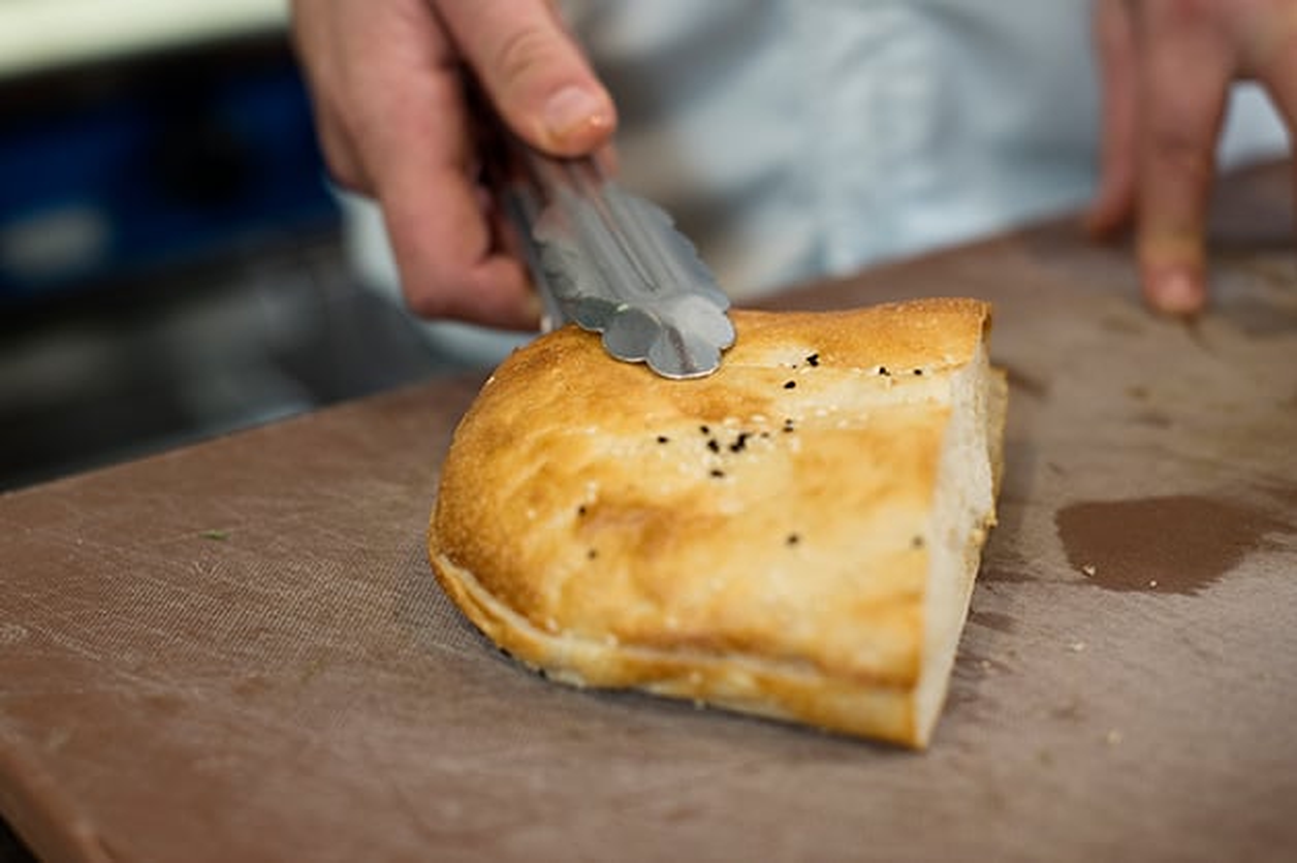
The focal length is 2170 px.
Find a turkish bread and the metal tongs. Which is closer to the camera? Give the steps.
Turkish bread: pixel (736, 515), depth ≈ 53.5 cm
Metal tongs: pixel (614, 265), depth ≈ 60.5 cm
Depths: 53.5 < 60.5
Closer: turkish bread
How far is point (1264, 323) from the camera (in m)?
0.723
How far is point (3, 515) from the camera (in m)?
0.626
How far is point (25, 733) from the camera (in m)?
0.535
